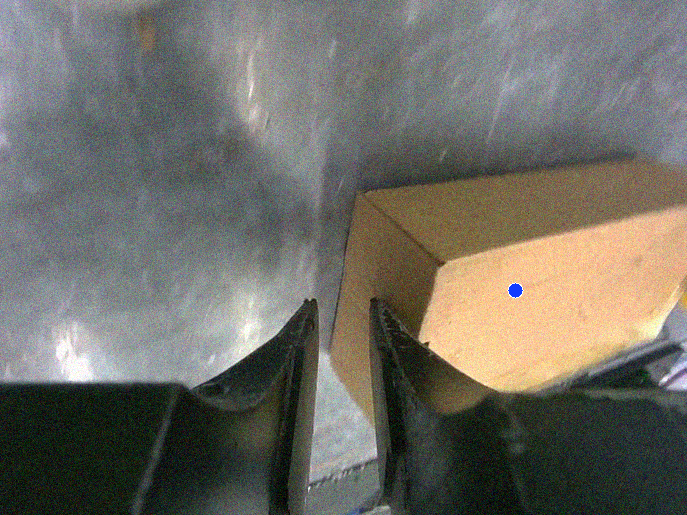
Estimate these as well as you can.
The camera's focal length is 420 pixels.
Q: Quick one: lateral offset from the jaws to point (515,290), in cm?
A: 6.0 right
